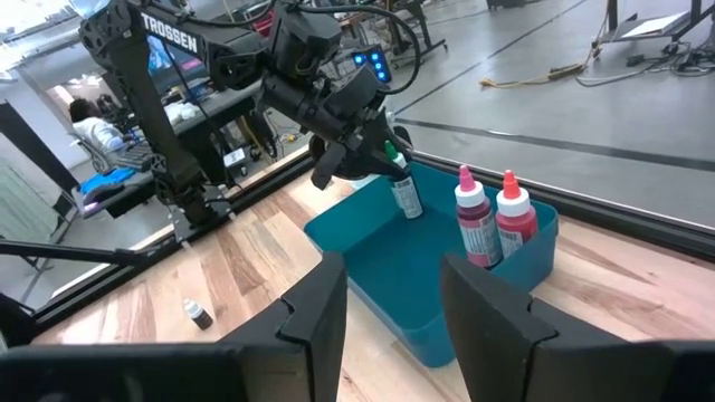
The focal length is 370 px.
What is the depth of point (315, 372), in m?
0.065
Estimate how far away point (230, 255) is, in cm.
64.3
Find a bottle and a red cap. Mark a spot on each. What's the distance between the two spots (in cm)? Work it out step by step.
Bottle: at (517, 222), depth ≈ 33.2 cm
Red cap: at (512, 191), depth ≈ 32.9 cm
Difference across the image ≈ 2.9 cm
Depth difference = 33.2 - 32.9 = 0.3 cm
Straight-line distance = sqrt(difference across the image^2 + depth difference^2) = sqrt(2.9^2 + 0.3^2) = 2.9 cm
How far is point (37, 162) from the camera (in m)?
3.960
